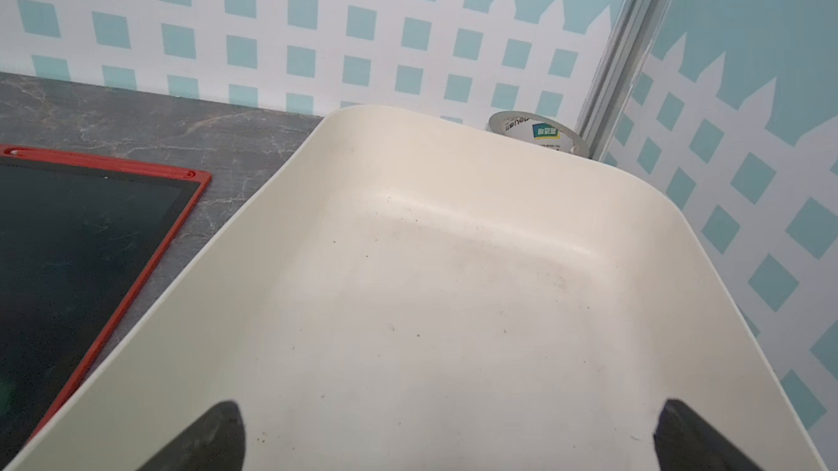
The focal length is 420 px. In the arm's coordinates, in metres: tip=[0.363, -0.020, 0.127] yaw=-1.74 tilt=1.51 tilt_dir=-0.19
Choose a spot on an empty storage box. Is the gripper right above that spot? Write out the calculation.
Empty storage box: at (445, 252)
Going straight down, the gripper lands: below the picture
Error right in the picture ≈ 0.016 m
Error up in the picture ≈ 0.203 m
Picture right, in the arm's axes = (cos(yaw), sin(yaw)) = (cos(-1.74), sin(-1.74)) = (-0.168, -0.986)
Picture up, in the arm's axes = (-sin(yaw), cos(yaw)) = (0.986, -0.168)
Move = error right × picture right + error up × picture up = 0.016 × (-0.168, -0.986) + 0.203 × (0.986, -0.168) = (0.197, -0.050) m
Goal = tip + move = (0.363, -0.020) + (0.197, -0.050) = (0.560, -0.070) m
Distance to move = √(0.197² + (-0.050)²) = 0.203 m
Lined up (within 0.02 m)? 0.203 ≥ 0.02, so no
